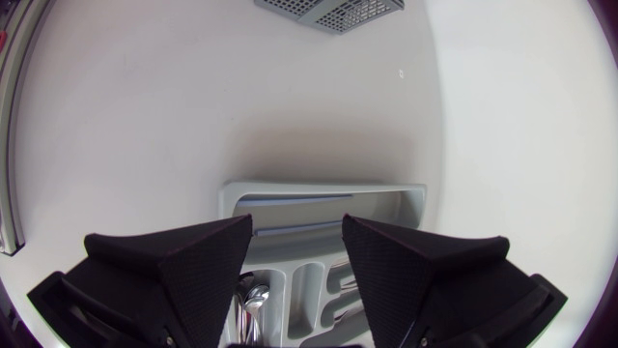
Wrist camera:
Is pixel (191, 67) or pixel (322, 323) the nearer one? Reply in plain English.
Between pixel (191, 67) and pixel (322, 323), the lens is nearest to pixel (191, 67).
Is pixel (151, 130) or pixel (462, 186) the nearer one? Reply in plain English.
Between pixel (151, 130) and pixel (462, 186), the lens is nearest to pixel (151, 130).
Is pixel (202, 162) or pixel (284, 246) the nearer one? Reply in plain English.
Between pixel (202, 162) and pixel (284, 246), the lens is nearest to pixel (202, 162).
What's the camera's distance to pixel (126, 198), in cm? Reply in plain English.
The distance from the camera to pixel (126, 198) is 15.9 centimetres.
How much distance lies between pixel (126, 198) and pixel (284, 246), point to point, in cm? Reply in plain English.
From pixel (126, 198) to pixel (284, 246) it is 18.2 centimetres.
